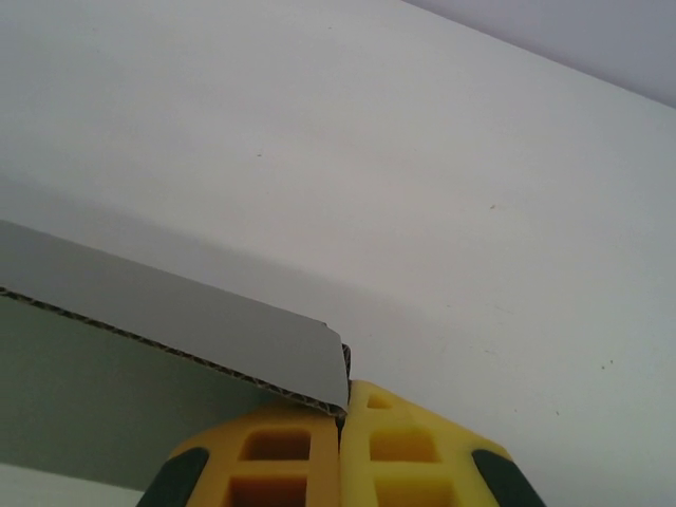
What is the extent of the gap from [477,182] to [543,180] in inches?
2.76

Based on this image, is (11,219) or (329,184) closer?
(11,219)

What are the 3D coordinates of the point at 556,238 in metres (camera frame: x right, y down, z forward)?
(0.165, -0.011, 0.314)

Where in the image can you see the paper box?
[158,306]

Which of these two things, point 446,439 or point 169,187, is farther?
point 169,187

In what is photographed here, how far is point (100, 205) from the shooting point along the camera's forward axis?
22.3cm

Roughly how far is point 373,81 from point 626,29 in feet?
1.068

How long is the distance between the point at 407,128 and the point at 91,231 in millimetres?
237

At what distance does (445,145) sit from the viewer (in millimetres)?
336

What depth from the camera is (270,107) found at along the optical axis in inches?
11.89

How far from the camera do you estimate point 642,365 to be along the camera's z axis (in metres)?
0.271

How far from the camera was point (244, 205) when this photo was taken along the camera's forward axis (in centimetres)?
25.0

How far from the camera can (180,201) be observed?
0.239 metres

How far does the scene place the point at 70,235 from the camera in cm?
21.1

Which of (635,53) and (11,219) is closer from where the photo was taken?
(11,219)

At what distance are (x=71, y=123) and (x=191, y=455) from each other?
10.03 inches

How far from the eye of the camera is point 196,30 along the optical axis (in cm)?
32.5

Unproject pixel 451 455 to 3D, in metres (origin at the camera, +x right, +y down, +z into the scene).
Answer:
(0.017, 0.031, 0.062)
